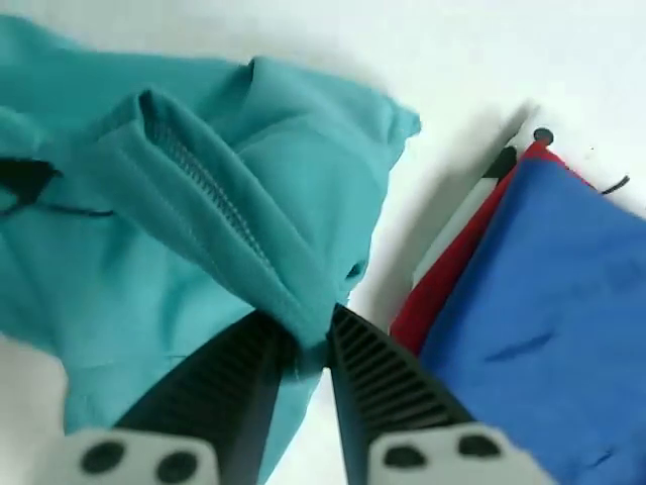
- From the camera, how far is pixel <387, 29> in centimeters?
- 24.7 cm.
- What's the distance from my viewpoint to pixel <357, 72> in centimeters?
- 24.8 cm.
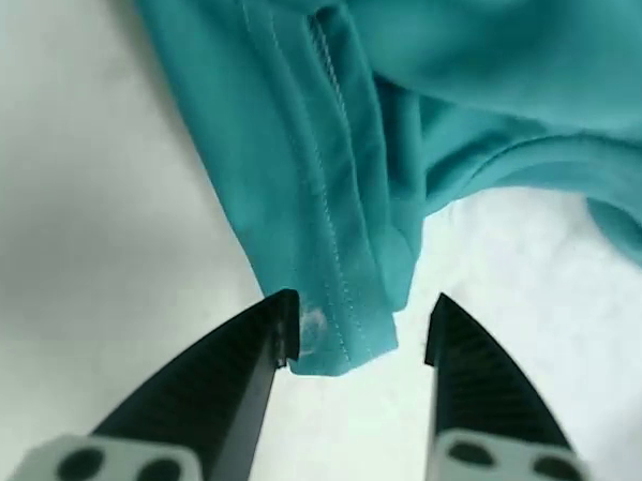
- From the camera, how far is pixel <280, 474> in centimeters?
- 18.8 cm.
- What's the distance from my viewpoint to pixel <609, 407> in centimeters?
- 18.2 cm.
